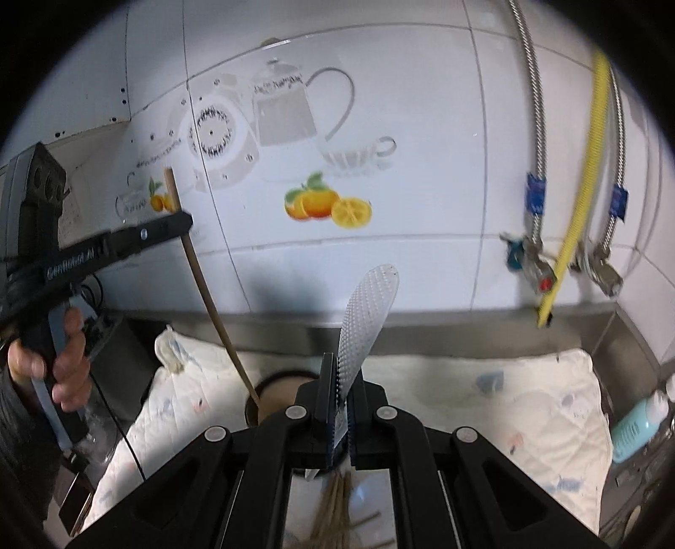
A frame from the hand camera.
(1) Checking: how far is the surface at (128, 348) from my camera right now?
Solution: Around 368 millimeters.
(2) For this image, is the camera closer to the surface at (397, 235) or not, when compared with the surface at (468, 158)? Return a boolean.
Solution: False
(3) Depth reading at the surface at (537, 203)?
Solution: Around 199 millimeters.
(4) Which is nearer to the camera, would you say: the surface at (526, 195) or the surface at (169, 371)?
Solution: The surface at (526, 195).
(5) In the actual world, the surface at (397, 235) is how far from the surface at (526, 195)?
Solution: Around 168 millimeters.
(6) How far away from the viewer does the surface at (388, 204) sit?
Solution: Around 270 millimeters.
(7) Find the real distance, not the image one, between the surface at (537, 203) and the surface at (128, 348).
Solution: Around 664 millimeters.
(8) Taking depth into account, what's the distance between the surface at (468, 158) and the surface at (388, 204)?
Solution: Around 105 millimeters.
